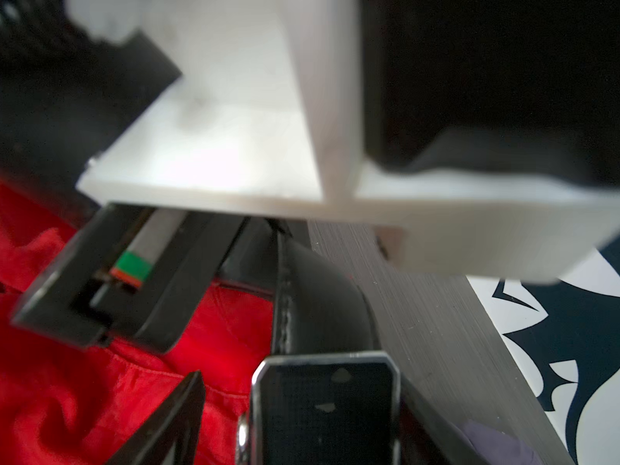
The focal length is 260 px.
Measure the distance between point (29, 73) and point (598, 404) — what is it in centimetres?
64.0

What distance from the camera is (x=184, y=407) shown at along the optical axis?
0.072 meters

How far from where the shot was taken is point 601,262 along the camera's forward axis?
38.1cm

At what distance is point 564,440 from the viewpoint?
15.74 inches

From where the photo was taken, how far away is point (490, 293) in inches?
19.78

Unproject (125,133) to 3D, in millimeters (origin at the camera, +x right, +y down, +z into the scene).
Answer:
(-46, -23, 63)

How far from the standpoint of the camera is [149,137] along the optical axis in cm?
6.1

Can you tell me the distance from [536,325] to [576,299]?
2.77 inches

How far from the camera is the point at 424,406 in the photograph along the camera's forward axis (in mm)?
75

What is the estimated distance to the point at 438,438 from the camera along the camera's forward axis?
6.6cm

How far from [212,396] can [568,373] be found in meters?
0.565

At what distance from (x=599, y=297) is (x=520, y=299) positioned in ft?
0.310

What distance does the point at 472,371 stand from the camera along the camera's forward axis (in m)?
0.403

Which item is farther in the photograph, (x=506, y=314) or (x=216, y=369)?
(x=506, y=314)

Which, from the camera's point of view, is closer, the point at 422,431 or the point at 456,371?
the point at 422,431

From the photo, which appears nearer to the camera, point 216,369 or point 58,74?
point 58,74

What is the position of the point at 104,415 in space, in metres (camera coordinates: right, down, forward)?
(-0.186, 0.155, 0.228)
